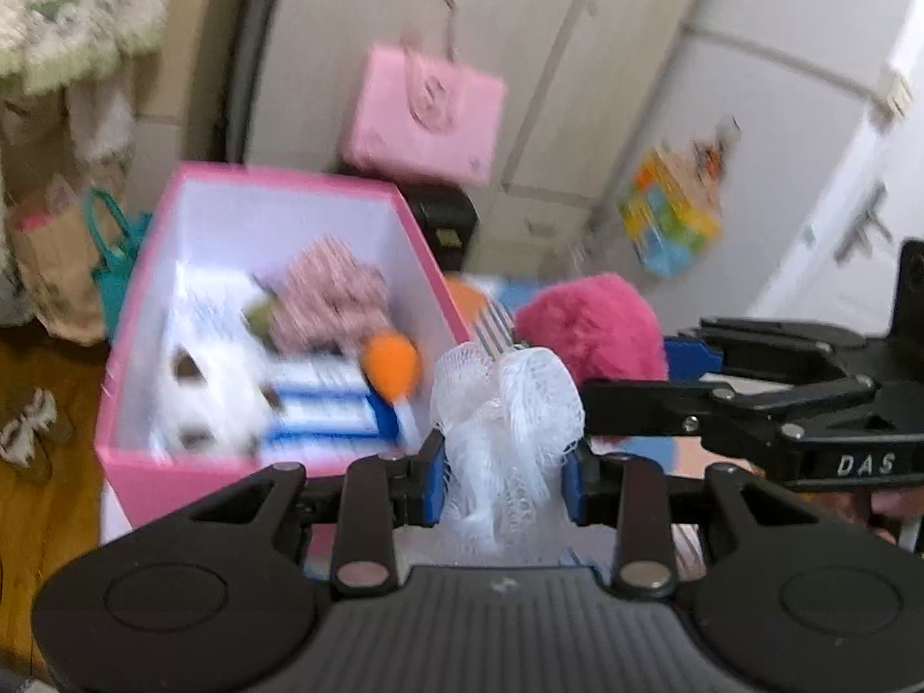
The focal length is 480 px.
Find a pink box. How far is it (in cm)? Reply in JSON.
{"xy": [141, 466], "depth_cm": 14.6}
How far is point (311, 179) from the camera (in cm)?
38.1
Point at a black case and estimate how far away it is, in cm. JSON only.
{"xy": [445, 221], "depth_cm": 100.6}
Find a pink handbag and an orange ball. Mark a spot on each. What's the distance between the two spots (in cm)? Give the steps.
Pink handbag: at (425, 112), depth ≈ 93.6 cm
Orange ball: at (392, 363), depth ≈ 33.7 cm
Gap in the image plane ≈ 47.6 cm
Depth gap = 93.6 - 33.7 = 59.9 cm
Total distance = sqrt(gap in the image plane^2 + depth gap^2) = sqrt(47.6^2 + 59.9^2) = 76.5 cm
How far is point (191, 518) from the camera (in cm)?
6.6
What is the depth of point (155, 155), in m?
0.917
